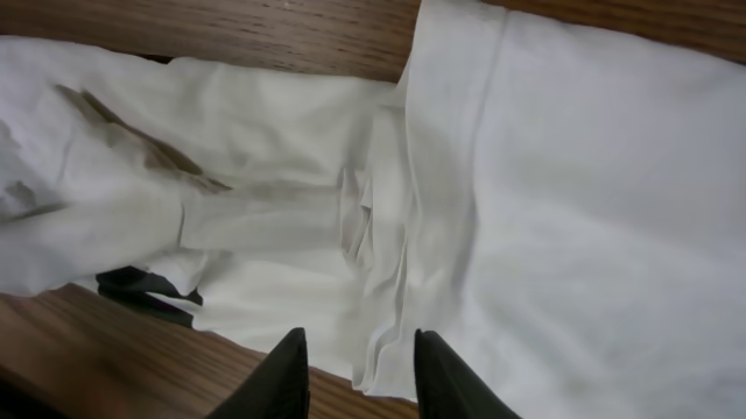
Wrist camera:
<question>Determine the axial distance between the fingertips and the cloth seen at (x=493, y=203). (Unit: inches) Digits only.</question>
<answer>2.7</answer>
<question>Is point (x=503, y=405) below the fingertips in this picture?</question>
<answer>yes</answer>
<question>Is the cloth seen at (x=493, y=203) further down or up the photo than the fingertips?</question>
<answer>up</answer>
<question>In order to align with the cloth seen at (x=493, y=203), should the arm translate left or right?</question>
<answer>right</answer>
